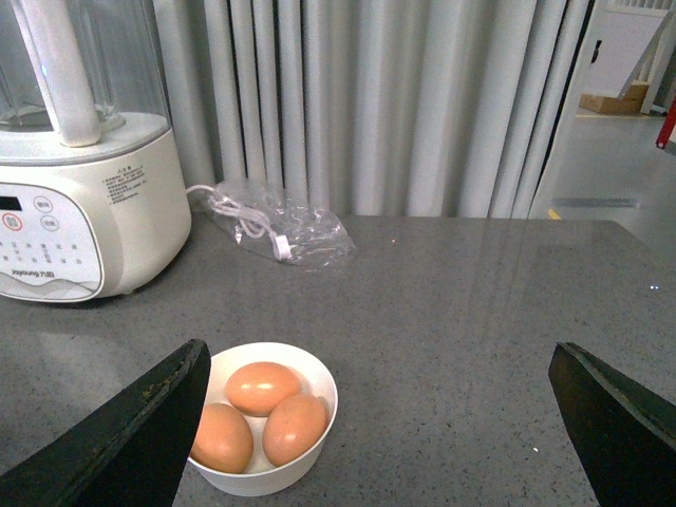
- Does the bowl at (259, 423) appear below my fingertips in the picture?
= yes
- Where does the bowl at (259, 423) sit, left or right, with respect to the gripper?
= left
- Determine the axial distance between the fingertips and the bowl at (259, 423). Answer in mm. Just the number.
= 141
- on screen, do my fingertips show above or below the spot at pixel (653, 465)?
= above
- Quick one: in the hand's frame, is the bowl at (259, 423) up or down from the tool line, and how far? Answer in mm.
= down: 203
